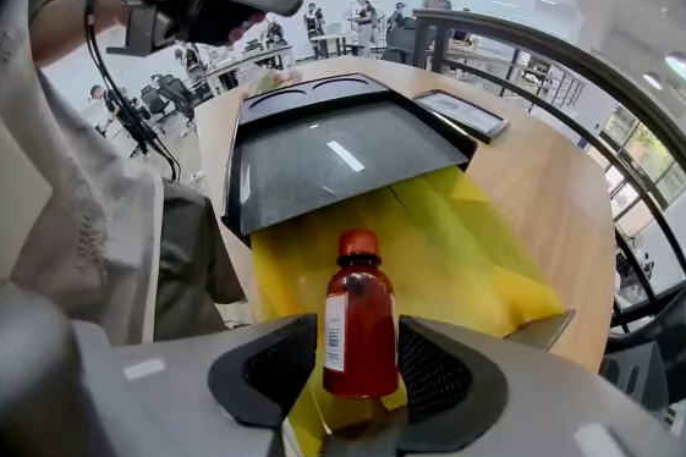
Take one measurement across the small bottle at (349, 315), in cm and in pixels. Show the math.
Real size ≈ 3.8 cm
Opposite edges: (325, 315), (395, 315)
Size in pixels = 395 − 325 = 70 px
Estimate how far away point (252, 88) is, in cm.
33.1
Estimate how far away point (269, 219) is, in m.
0.12
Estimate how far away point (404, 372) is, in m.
0.08
